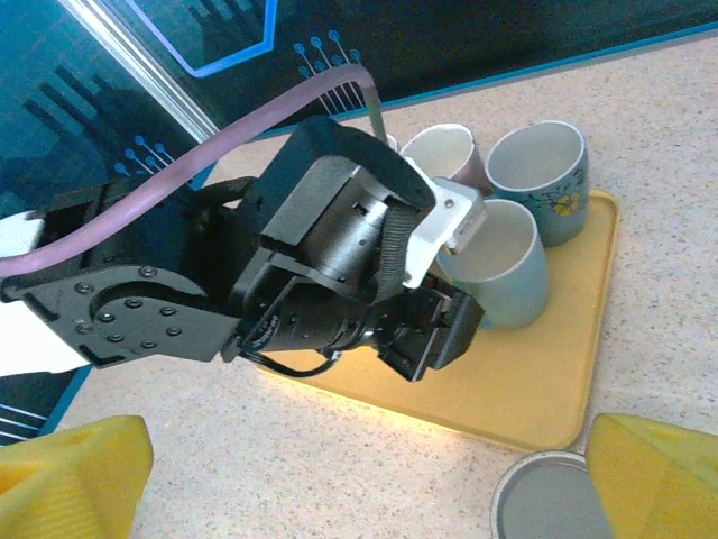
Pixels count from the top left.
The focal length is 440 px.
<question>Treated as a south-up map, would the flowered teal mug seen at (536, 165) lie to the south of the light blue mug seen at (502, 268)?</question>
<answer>yes</answer>
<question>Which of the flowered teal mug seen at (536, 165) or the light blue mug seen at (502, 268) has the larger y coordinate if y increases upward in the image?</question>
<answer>the flowered teal mug</answer>
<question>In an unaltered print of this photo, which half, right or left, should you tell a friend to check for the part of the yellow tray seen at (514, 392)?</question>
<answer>right</answer>
